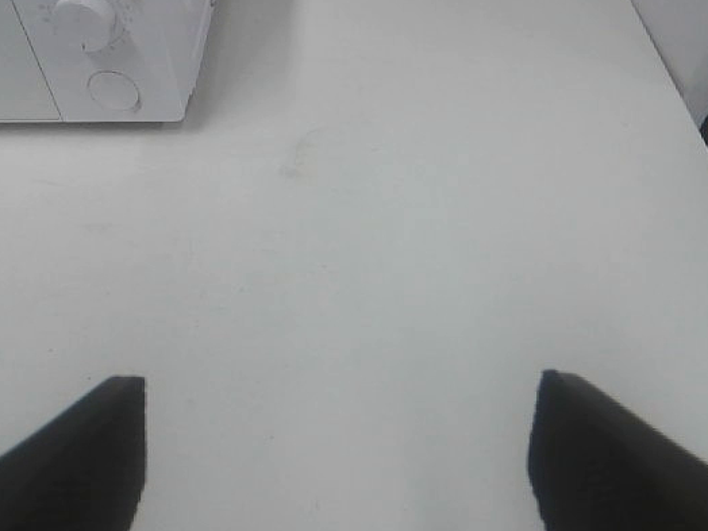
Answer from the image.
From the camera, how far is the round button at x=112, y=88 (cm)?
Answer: About 48.5 centimeters
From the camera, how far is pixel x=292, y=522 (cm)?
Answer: About 34.5 centimeters
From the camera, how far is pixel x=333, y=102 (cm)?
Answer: About 55.1 centimeters
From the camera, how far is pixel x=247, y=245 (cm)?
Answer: About 45.6 centimeters
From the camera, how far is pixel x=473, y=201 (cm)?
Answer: About 48.3 centimeters
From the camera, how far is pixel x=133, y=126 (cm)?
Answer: About 53.1 centimeters
